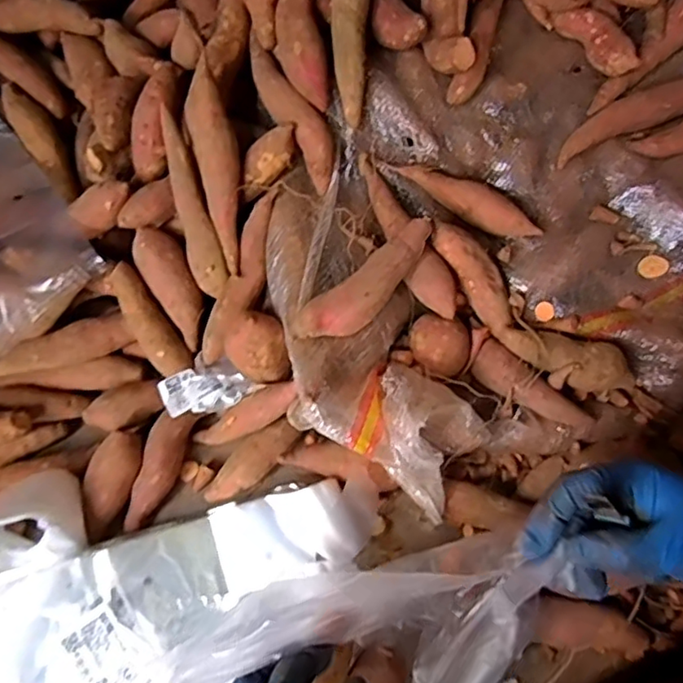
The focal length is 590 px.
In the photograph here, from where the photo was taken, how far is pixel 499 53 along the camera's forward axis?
0.504m

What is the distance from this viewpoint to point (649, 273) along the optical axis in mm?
476

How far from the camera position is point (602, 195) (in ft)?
1.629

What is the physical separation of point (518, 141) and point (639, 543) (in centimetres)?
33.2

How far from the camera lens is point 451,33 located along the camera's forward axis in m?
0.459

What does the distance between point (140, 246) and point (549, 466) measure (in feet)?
1.215

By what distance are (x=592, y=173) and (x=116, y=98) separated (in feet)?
1.350

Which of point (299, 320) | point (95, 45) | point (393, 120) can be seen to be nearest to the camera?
point (299, 320)

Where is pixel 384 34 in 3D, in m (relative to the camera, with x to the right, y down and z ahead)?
(0.036, -0.254, 0.464)

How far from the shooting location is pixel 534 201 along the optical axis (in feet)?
1.622

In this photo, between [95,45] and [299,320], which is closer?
[299,320]

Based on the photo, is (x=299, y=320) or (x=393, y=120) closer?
(x=299, y=320)

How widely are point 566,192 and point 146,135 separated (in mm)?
359

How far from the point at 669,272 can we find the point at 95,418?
1.579 ft

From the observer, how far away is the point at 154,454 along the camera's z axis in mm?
484

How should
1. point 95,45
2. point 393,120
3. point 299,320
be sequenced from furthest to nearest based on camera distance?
point 95,45 → point 393,120 → point 299,320

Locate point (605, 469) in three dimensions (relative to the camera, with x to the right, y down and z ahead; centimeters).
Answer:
(15.1, 7.1, 33.8)

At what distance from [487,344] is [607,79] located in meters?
0.269

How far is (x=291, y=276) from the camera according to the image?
0.460 m

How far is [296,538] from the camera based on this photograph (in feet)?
1.554

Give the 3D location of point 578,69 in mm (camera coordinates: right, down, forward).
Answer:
(220, -253, 515)

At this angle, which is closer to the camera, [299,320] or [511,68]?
[299,320]

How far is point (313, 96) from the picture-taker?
460 mm
